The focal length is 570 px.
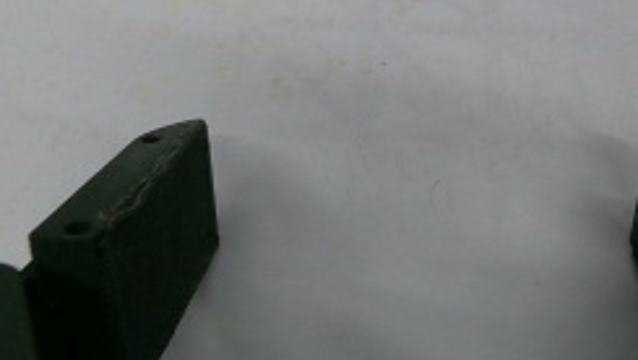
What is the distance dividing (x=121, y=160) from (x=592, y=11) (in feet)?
0.348

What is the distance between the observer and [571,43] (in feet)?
0.393

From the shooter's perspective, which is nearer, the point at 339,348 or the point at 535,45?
the point at 339,348

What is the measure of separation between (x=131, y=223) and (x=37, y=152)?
0.199 feet

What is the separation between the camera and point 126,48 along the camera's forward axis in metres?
0.126

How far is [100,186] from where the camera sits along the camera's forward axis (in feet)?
0.238

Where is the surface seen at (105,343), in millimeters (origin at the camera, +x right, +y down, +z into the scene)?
(-23, 18, 66)

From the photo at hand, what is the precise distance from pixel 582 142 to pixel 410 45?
4.2 centimetres

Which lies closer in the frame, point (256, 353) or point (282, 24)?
point (256, 353)

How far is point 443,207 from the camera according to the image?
4.23 inches

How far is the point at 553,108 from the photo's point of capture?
0.374 ft

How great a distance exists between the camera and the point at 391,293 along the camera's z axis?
0.335 feet

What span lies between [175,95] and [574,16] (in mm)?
90

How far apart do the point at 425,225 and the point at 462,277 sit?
1.2 centimetres

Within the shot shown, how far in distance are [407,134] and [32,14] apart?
0.089 metres

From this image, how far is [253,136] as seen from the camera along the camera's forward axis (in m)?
0.116

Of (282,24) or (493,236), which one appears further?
(282,24)

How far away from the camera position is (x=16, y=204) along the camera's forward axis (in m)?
0.113

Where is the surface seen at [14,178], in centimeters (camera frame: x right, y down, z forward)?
(-5.8, -0.1, 11.6)

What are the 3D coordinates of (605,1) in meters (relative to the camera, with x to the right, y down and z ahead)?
(0.067, -0.042, 0.124)

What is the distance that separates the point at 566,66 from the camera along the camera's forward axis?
11.8 cm
